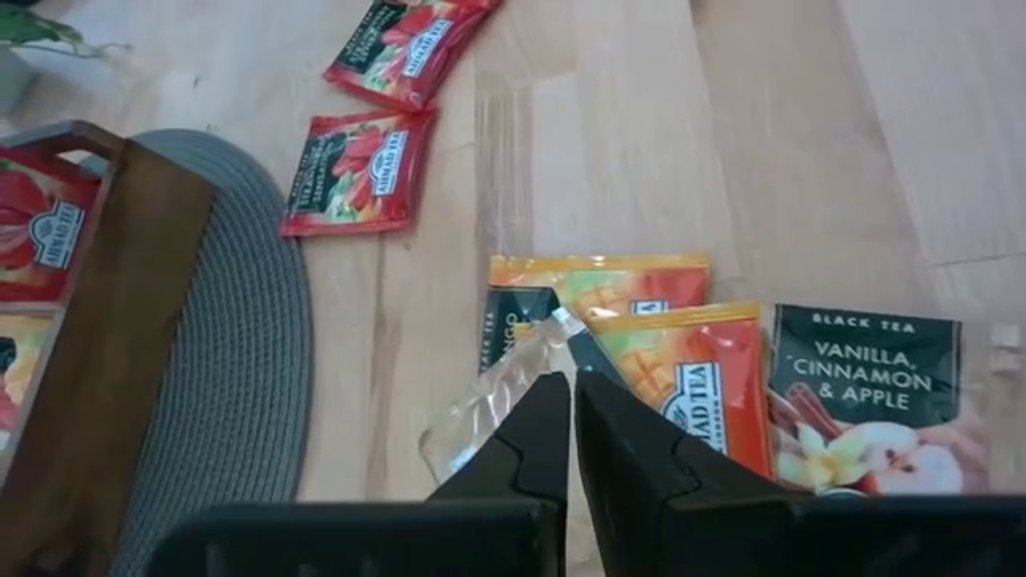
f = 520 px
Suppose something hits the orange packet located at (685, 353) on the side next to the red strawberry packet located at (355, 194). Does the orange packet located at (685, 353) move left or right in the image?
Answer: right
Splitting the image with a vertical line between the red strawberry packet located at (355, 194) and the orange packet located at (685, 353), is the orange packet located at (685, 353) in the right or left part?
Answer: right
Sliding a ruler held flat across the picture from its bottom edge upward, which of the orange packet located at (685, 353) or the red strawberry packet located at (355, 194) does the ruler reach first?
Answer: the orange packet
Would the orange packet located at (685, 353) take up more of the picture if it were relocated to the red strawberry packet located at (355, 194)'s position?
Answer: no
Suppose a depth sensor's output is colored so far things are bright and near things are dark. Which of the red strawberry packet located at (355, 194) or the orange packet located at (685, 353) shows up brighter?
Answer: the red strawberry packet
